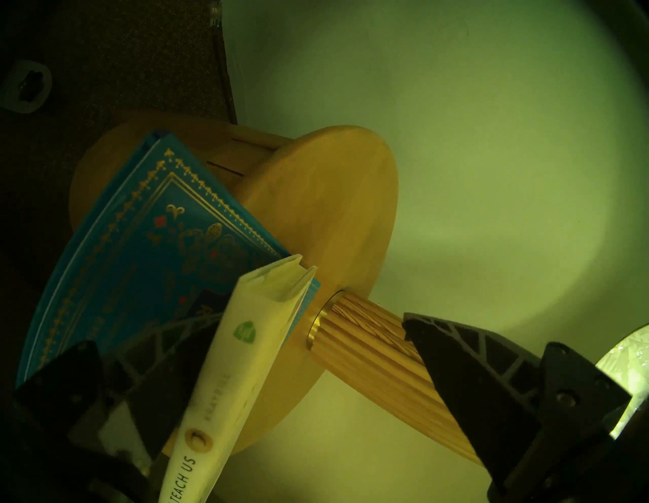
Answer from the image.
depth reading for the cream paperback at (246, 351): 8 cm.
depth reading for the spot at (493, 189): 44 cm.
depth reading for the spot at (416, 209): 57 cm.
